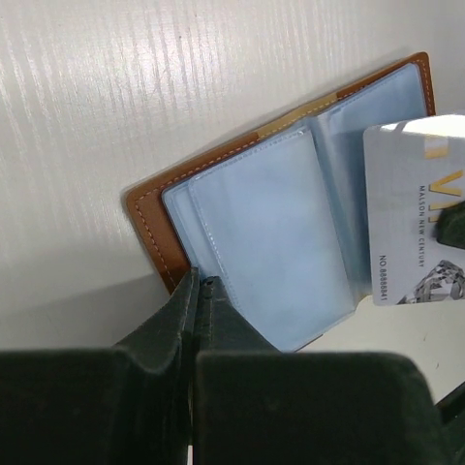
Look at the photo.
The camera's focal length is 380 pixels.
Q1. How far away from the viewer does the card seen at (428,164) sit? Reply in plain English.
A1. The estimated depth of the card seen at (428,164) from the camera is 14.9 centimeters.

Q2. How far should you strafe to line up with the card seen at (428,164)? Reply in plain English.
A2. The arm's lateral step to align the jaws with the card seen at (428,164) is 8.8 centimeters to the right.

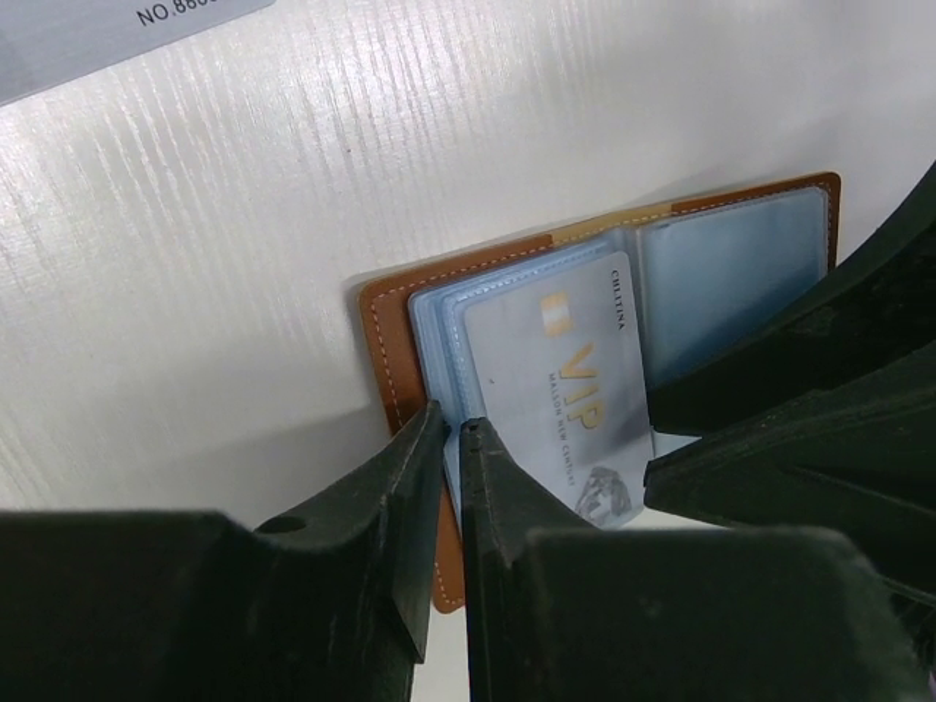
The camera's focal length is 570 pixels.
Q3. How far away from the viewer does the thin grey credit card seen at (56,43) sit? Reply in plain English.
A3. The estimated depth of the thin grey credit card seen at (56,43) from the camera is 10.6 centimeters.

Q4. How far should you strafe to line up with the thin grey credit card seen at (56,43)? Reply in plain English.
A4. The arm's lateral step to align the jaws with the thin grey credit card seen at (56,43) is 7.1 centimeters to the left.

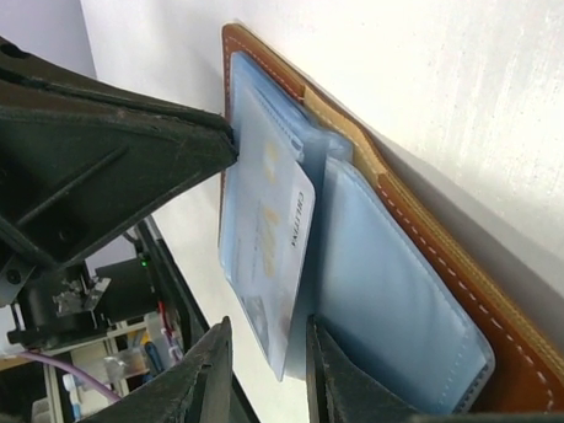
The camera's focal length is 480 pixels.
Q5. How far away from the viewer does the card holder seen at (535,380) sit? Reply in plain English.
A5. The estimated depth of the card holder seen at (535,380) from the camera is 7.8 centimeters.

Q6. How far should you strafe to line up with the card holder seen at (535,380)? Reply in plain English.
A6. The arm's lateral step to align the jaws with the card holder seen at (535,380) is 4.6 centimeters to the right.

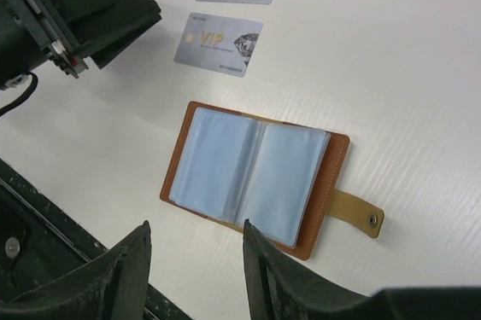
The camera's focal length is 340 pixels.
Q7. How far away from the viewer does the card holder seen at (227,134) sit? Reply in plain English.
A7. The estimated depth of the card holder seen at (227,134) from the camera is 30.5 centimeters.

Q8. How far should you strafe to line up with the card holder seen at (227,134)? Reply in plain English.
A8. The arm's lateral step to align the jaws with the card holder seen at (227,134) is 2.3 centimeters to the right.

